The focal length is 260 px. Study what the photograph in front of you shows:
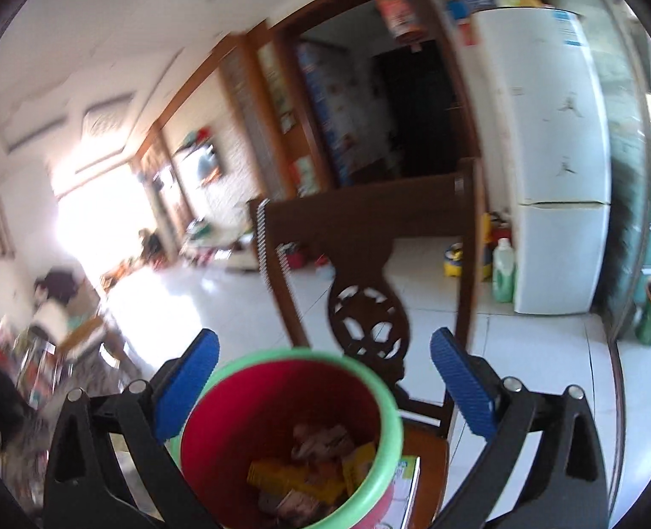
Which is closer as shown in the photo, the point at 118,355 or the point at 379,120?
the point at 118,355

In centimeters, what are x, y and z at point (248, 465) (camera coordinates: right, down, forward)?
(-10.6, 27.9, 27.0)

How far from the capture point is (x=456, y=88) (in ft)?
3.596

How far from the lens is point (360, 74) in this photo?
8.090ft

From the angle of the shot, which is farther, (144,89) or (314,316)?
(144,89)

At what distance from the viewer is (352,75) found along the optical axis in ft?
7.539

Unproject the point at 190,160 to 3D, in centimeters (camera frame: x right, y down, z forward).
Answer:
(-175.9, -133.7, 288.6)

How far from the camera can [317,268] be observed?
2292mm

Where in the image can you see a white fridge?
[553,160]

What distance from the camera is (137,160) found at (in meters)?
3.871

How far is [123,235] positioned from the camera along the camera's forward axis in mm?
3811

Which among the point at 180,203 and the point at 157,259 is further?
the point at 157,259

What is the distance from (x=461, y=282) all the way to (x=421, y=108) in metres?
3.437

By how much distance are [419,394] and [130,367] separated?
2.135 metres

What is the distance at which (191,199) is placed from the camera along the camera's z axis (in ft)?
11.186

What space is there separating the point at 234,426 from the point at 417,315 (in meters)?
1.292

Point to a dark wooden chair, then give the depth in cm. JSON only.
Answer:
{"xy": [370, 253], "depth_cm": 39.4}

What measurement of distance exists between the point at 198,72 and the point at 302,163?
1.766 meters

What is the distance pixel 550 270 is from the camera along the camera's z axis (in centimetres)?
84.9
